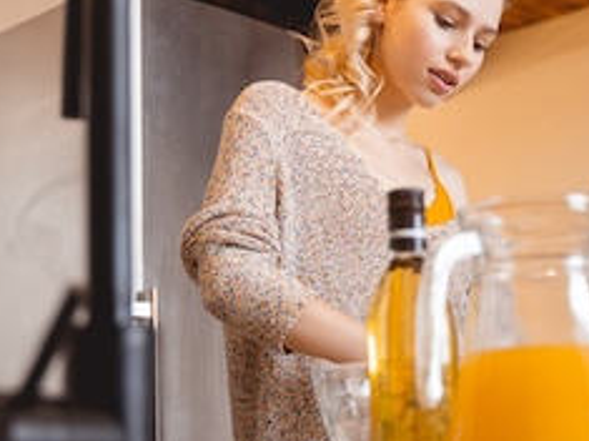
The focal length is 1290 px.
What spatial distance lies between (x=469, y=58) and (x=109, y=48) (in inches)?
49.8

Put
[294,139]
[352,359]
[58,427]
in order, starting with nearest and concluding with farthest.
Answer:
[58,427]
[352,359]
[294,139]

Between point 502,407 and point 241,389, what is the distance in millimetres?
876

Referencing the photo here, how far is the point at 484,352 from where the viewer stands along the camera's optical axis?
0.86m

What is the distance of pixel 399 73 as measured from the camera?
1.85 m

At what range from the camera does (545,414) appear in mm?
830

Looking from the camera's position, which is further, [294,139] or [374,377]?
[294,139]

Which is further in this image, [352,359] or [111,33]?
[352,359]

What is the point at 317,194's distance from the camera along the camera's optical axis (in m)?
1.69

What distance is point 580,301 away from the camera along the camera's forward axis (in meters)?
0.87

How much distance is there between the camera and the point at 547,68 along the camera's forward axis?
190 inches

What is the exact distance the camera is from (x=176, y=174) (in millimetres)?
3293

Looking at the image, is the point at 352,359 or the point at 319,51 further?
the point at 319,51

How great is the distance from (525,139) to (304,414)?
11.1 ft

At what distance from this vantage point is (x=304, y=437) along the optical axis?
162cm

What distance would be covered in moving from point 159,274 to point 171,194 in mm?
210

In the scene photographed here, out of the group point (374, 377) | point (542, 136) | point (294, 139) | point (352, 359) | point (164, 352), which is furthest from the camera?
point (542, 136)

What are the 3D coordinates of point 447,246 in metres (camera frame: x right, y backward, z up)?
(0.10, -0.90, -0.02)

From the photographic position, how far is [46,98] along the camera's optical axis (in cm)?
339

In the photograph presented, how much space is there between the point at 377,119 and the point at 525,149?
10.0 ft

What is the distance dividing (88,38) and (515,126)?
4379mm

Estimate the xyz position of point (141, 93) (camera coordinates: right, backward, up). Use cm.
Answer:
(-39, -324, 32)

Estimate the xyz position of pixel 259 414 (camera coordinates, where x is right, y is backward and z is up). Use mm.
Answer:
(-45, -1650, -243)
